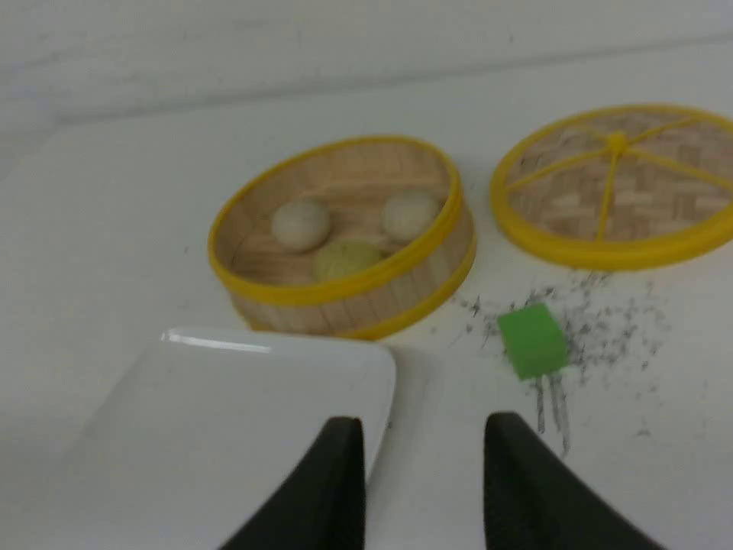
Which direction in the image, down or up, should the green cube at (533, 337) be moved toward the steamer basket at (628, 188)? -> up
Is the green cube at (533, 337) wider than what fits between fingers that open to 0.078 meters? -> No
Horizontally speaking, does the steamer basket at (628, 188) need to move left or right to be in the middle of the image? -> left
